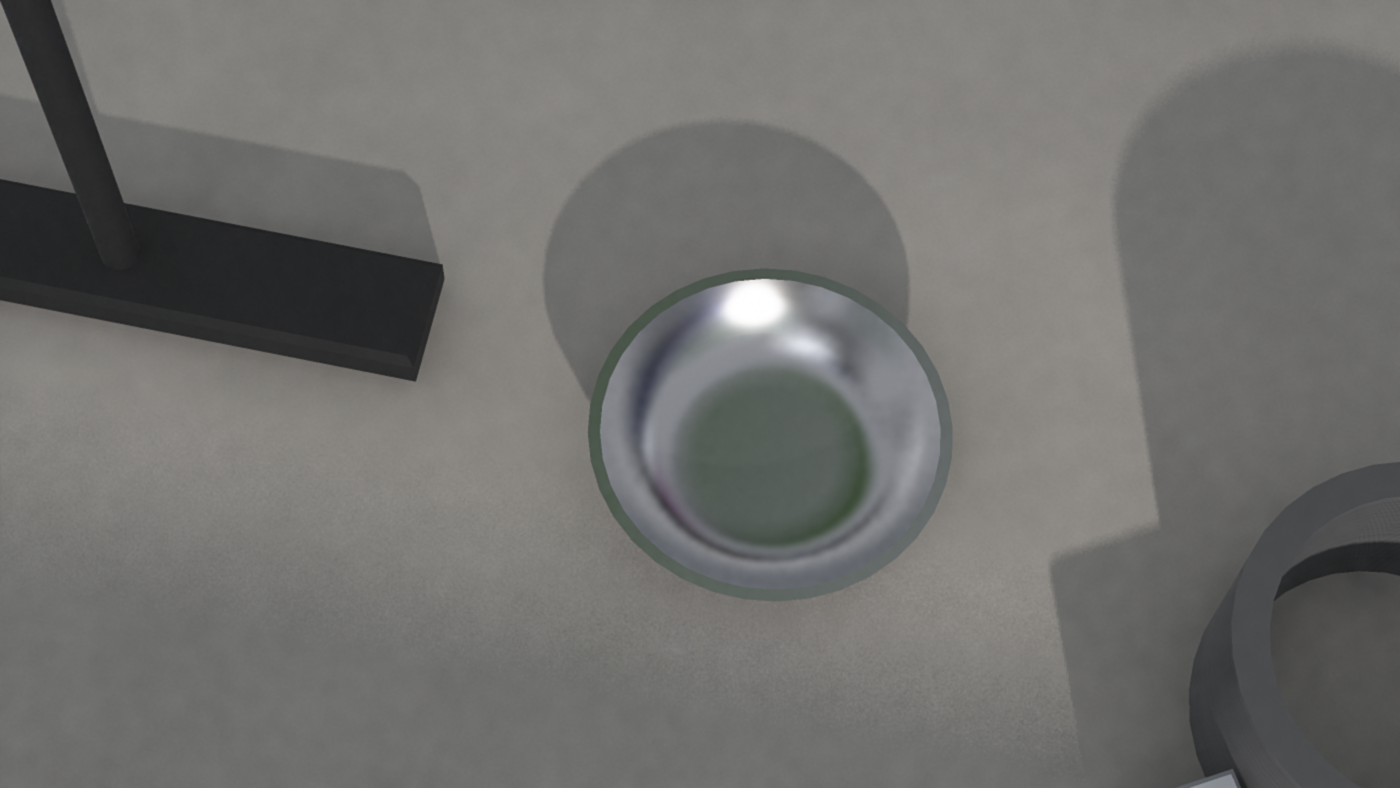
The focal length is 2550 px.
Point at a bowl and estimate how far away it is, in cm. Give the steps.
Location: (770, 434)
Endpoints: (589, 422), (951, 447)
Span in pixels = √((951 − 589)² + (447 − 422)²) = 363 px
Physical span ≈ 8.9 cm
Distance from the camera = focal length × physical span ÷ span in pixels = 2550 × 8.9 ÷ 363 = 62.5 cm
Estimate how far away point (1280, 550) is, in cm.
58.1
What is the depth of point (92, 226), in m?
0.62
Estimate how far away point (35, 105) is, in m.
0.68
